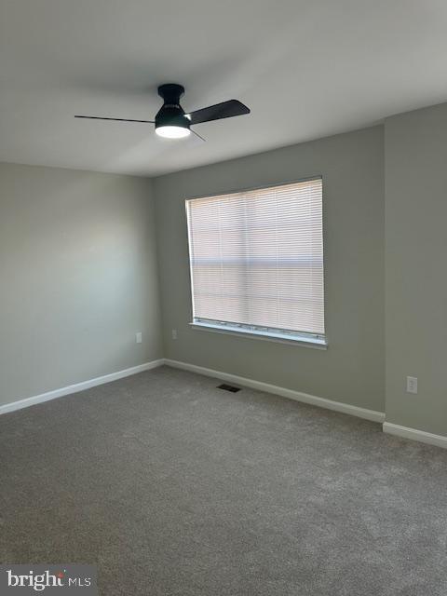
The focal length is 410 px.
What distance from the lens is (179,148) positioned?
11.4ft

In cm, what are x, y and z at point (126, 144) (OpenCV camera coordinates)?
(-79, -125, 332)

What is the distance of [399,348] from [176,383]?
7.90ft

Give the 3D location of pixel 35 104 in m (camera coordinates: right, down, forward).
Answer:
(-1.10, -1.13, 2.38)

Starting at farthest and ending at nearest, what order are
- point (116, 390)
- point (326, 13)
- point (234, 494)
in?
point (116, 390), point (234, 494), point (326, 13)

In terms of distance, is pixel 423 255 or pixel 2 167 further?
pixel 2 167

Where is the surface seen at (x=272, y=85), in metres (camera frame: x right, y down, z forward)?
(0.27, -1.17, 2.23)

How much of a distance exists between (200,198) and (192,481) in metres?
2.96

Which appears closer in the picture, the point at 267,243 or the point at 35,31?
the point at 35,31

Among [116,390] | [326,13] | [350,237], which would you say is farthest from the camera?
[116,390]

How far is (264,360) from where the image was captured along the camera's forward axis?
13.5 feet

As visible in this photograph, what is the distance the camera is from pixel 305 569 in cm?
186

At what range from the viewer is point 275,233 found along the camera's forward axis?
385 centimetres

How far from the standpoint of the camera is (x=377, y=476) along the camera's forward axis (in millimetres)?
2580

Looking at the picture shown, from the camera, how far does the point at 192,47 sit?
1794mm

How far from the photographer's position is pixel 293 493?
245 centimetres

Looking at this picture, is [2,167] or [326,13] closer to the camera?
[326,13]

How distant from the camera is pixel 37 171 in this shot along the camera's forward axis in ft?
13.0

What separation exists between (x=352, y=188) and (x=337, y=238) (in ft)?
1.38

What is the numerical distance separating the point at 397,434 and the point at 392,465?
0.45 m

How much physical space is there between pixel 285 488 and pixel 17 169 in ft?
11.8

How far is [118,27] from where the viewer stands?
162cm

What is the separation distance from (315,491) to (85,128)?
9.28 feet
